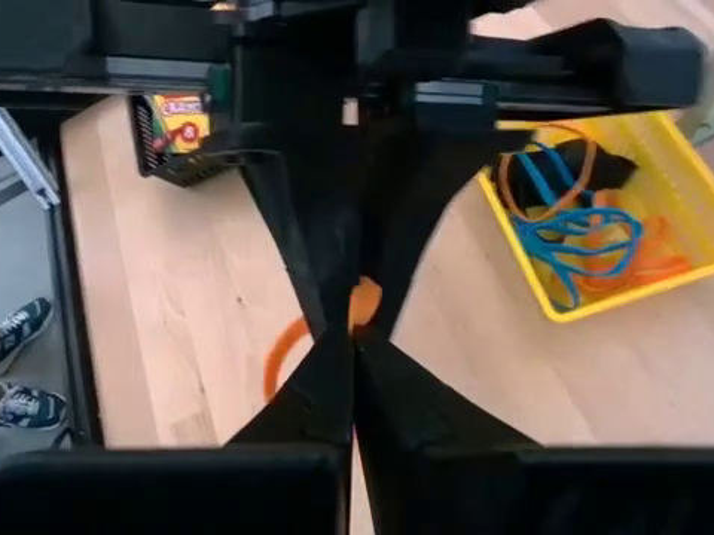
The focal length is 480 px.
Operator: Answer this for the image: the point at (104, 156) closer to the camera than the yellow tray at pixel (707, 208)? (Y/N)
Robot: N
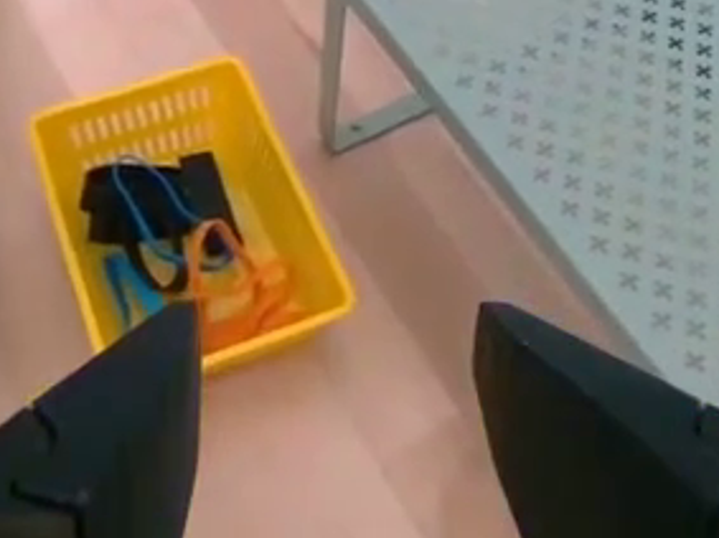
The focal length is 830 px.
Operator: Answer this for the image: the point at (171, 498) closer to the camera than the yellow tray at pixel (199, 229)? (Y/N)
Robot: Y
